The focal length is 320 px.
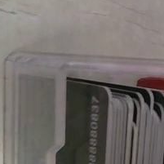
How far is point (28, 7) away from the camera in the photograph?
0.431 feet

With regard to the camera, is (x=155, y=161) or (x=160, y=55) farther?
(x=160, y=55)

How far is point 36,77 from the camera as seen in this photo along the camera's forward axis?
4.98 inches

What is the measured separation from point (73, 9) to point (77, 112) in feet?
0.190

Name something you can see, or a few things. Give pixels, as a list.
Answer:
- clear rack (32,123)

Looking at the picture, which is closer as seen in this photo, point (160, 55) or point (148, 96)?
point (148, 96)

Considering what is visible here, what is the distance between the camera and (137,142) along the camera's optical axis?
8.3cm

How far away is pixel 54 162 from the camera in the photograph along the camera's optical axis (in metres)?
0.098

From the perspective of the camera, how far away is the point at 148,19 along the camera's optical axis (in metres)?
0.139

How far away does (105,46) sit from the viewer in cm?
13.7

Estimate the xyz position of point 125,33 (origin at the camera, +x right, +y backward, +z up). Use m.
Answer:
(0.019, -0.138, 0.020)

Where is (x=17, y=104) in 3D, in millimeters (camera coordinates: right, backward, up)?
(-26, -133, -9)

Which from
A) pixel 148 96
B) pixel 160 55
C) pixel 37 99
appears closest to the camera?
pixel 148 96

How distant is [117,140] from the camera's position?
0.081 metres

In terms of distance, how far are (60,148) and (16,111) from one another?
0.043 metres

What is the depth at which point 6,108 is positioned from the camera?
0.133 m

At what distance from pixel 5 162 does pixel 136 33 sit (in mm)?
78
